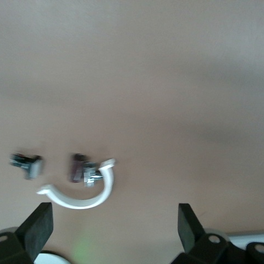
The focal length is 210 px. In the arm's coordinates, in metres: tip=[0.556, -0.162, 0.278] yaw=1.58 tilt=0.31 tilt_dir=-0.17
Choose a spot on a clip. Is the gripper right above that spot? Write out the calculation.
Clip: pixel (83, 204)
Going straight down, the gripper lands at: (131, 110)
Gap right in the picture ≈ -0.120 m
Gap up in the picture ≈ -0.236 m
Picture right, in the arm's axes = (cos(yaw), sin(yaw)) = (cos(1.58), sin(1.58)) = (-0.009, 1.000)
Picture up, in the arm's axes = (-sin(yaw), cos(yaw)) = (-1.000, -0.009)
Move = gap right × picture right + gap up × picture up = -0.120 × (-0.009, 1.000) + (-0.236) × (-1.000, -0.009) = (0.237, -0.118) m
Target = tip + move = (0.556, -0.162) + (0.237, -0.118) = (0.793, -0.280) m
Length of the move = √(0.237² + (-0.118)²) = 0.265 m
Lined up (within 0.02 m)? 0.265 ≥ 0.02, so no
